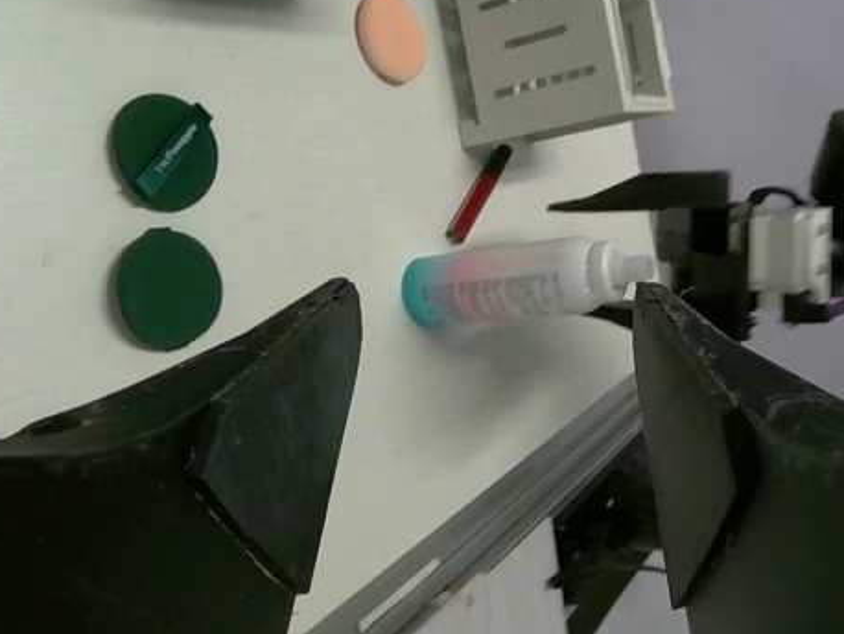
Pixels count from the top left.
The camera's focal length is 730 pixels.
1. Do you know how wide the small white bottle seen at (557, 277) is?
(a) 8 centimetres
(b) 4 centimetres
(c) 15 centimetres
b
2. The white slotted organizer box seen at (564, 46) and the small white bottle seen at (557, 277): which one is nearer to the camera?
(a) the white slotted organizer box
(b) the small white bottle
b
3. What depth does the camera see the red pencil-like tube seen at (480, 194) at?
(a) 96 centimetres
(b) 53 centimetres
b
